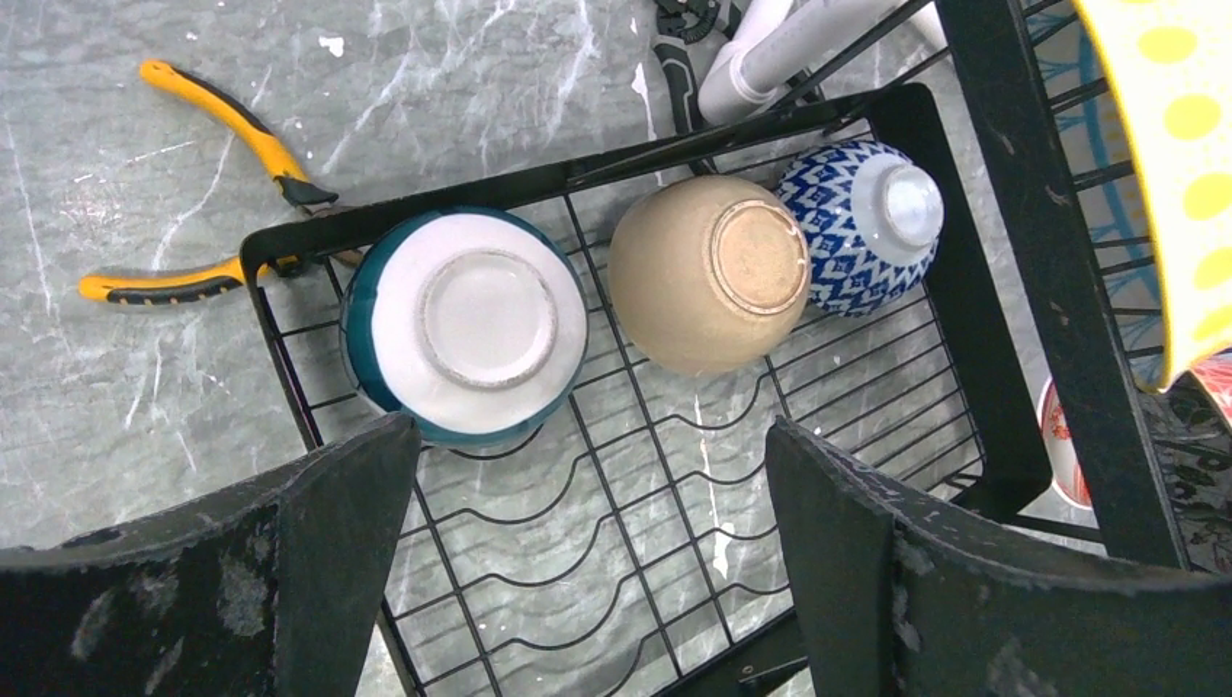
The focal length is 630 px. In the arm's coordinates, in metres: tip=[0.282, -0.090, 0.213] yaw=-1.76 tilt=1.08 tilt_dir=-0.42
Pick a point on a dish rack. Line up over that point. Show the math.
Dish rack: at (587, 577)
Going straight down, the gripper lands at: (484, 434)
Gap right in the image ≈ 0.076 m
Gap up in the image ≈ -0.077 m
Image right, in the arm's axes = (cos(yaw), sin(yaw)) = (cos(-1.76), sin(-1.76)) = (-0.188, -0.982)
Image up, in the arm's axes = (-sin(yaw), cos(yaw)) = (0.982, -0.188)
Move = gap right · image right + gap up · image up = 0.076 · (-0.188, -0.982) + (-0.077) · (0.982, -0.188) = (-0.090, -0.060) m
Goal = tip + move = (0.282, -0.090) + (-0.090, -0.060) = (0.192, -0.150) m
Distance to move = √((-0.090)² + (-0.060)²) = 0.108 m
Already lined up (within 0.02 m)? 0.108 ≥ 0.02, so no
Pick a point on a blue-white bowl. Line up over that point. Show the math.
Blue-white bowl: at (862, 199)
Going straight down, the gripper lands at: (484, 434)
Gap right in the image ≈ 0.212 m
Gap up in the image ≈ 0.138 m
Image right, in the arm's axes = (cos(yaw), sin(yaw)) = (cos(-1.76), sin(-1.76)) = (-0.188, -0.982)
Image up, in the arm's axes = (-sin(yaw), cos(yaw)) = (0.982, -0.188)
Move = gap right · image right + gap up · image up = 0.212 · (-0.188, -0.982) + 0.138 · (0.982, -0.188) = (0.096, -0.234) m
Goal = tip + move = (0.282, -0.090) + (0.096, -0.234) = (0.378, -0.324) m
Distance to move = √(0.096² + (-0.234)²) = 0.253 m
Already lined up (within 0.02 m)? 0.253 ≥ 0.02, so no
